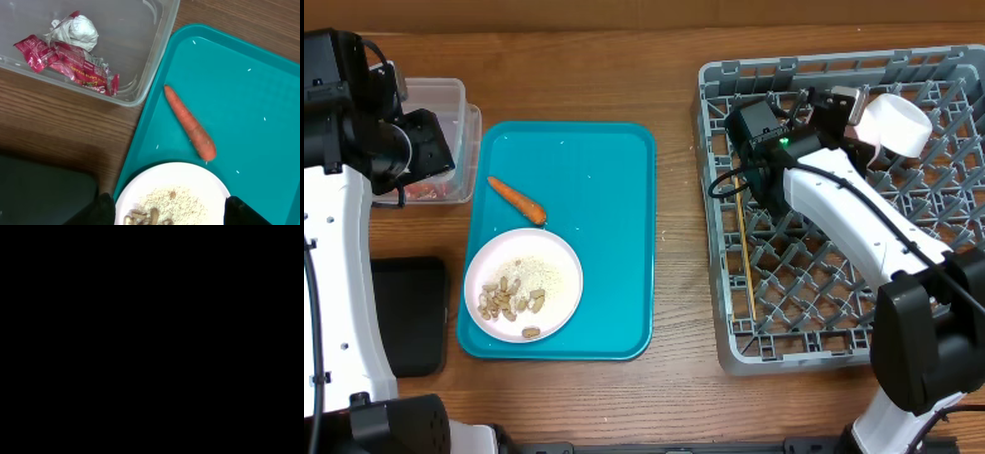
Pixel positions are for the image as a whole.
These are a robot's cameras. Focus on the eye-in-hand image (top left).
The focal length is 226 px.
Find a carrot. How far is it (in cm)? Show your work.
Location: (190, 125)
Endpoints: (169, 86), (212, 159)
Span in pixels = sqrt((212 - 169)^2 + (159 - 86)^2) = 85 px
Actual span ≈ 12.7 cm
Depth = focal length * actual span / span in pixels = 226 * 12.7 / 85 = 33.8 cm
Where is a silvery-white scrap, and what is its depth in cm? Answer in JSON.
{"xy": [76, 30], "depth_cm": 28.2}
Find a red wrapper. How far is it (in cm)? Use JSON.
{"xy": [66, 61], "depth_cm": 29.5}
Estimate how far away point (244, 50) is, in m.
0.353
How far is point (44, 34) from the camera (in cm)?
31.9
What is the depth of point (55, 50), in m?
0.289
